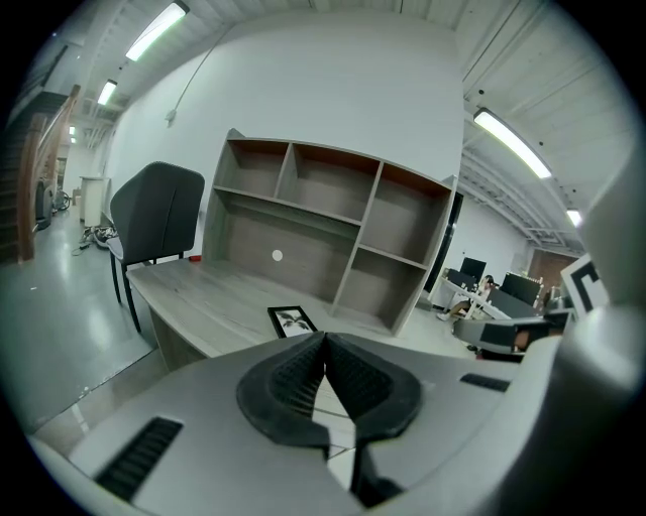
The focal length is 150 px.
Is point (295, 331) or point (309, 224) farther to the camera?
point (309, 224)

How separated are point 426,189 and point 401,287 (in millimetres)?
396

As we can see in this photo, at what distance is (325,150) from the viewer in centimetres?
44.8

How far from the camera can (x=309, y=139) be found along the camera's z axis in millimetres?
542

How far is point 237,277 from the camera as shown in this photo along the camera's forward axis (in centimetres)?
57.8

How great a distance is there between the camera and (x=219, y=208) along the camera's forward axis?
0.593 meters

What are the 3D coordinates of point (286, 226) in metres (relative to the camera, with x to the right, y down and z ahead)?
(-0.153, -0.136, 0.628)

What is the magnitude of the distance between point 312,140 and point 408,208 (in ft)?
1.568

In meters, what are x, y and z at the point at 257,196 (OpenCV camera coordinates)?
(-0.226, -0.220, 0.491)

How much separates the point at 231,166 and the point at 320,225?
0.487 metres

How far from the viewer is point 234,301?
17.05 inches

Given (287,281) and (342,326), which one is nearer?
(342,326)

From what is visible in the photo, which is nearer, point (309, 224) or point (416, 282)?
point (416, 282)

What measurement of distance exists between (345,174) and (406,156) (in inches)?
10.18

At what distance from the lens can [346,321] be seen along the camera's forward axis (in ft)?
1.704

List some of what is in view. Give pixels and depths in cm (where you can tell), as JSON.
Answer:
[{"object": "grey desk", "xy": [197, 290], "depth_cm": 40.6}, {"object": "dark chair", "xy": [151, 214]}]

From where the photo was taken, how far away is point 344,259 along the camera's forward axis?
24.10 inches

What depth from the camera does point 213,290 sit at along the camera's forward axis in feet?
1.449
